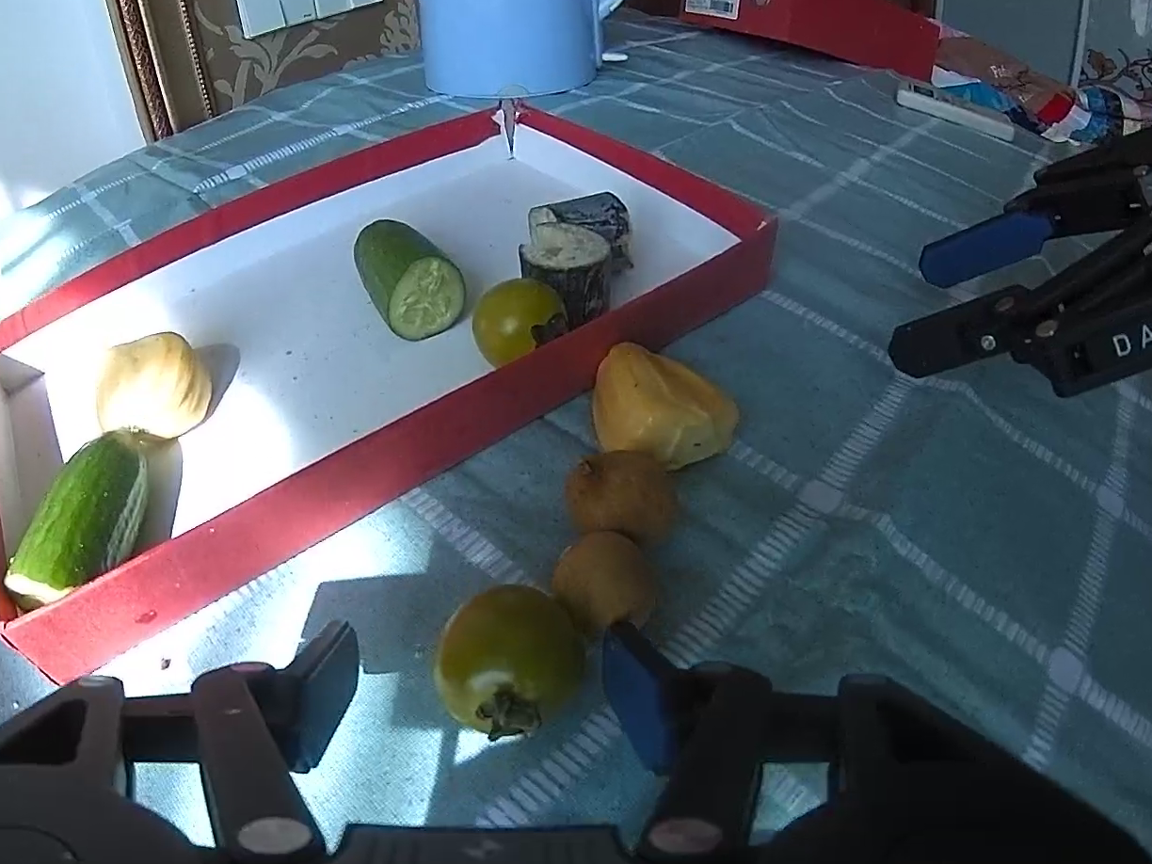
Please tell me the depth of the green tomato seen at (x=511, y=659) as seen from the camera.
13.7 centimetres
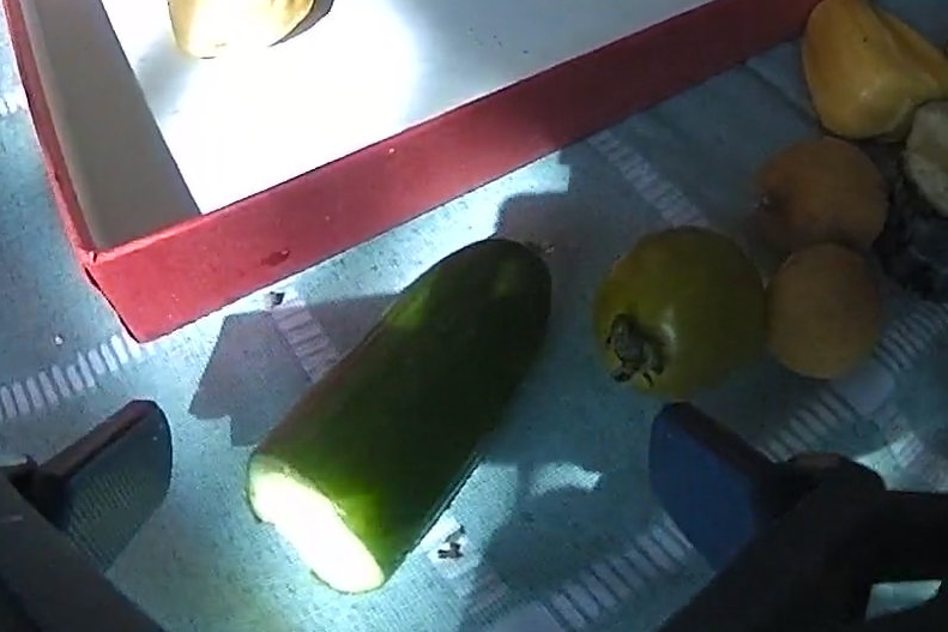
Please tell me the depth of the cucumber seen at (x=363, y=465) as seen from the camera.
14.5 centimetres
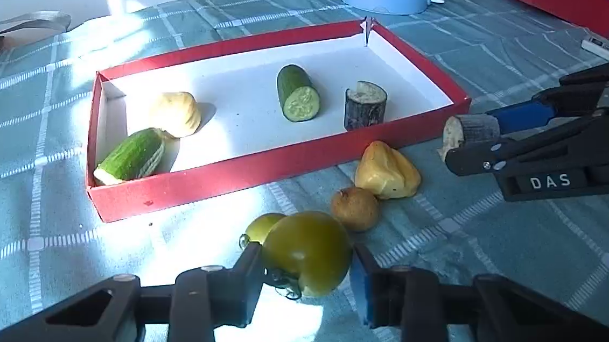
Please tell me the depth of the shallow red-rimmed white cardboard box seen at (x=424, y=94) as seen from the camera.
38.9 centimetres
